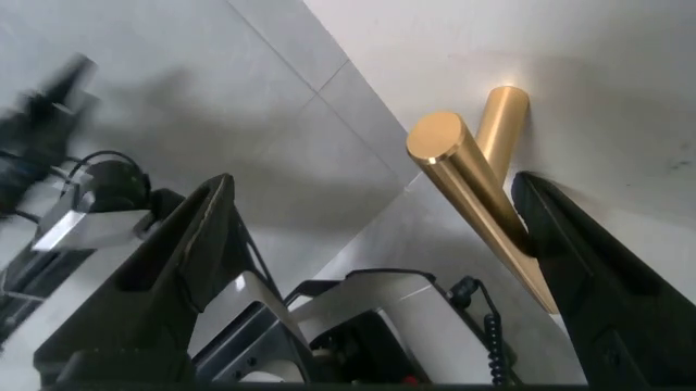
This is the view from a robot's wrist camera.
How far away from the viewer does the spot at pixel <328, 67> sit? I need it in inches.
That's 24.0 inches.
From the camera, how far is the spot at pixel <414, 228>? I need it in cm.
The spot at pixel <414, 228> sits about 91.6 centimeters away.
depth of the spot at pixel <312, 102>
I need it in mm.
I'd estimate 650 millimeters.
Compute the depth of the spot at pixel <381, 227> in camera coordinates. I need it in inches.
About 38.1 inches.
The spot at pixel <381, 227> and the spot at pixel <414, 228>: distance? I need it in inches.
Looks like 3.8 inches.
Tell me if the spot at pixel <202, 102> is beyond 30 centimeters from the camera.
Yes
